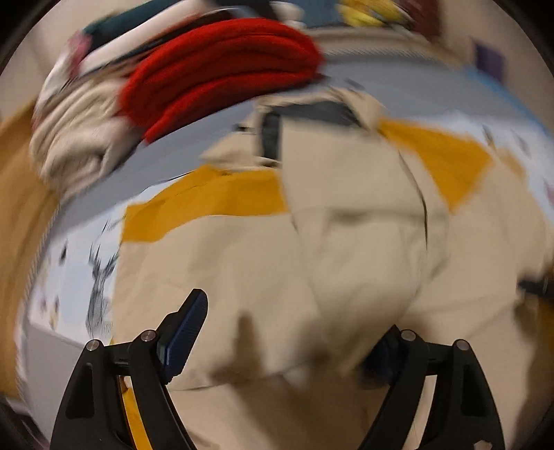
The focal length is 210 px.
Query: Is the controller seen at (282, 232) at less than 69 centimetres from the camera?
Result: I don't see the controller anywhere in the frame.
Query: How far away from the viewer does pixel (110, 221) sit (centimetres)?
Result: 34.9 centimetres
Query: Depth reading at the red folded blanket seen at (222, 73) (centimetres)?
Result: 42.5 centimetres
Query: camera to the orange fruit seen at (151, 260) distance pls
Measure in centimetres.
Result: I'd need a view that shows the orange fruit, and this one doesn't.
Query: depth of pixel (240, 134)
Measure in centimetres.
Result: 27.6 centimetres
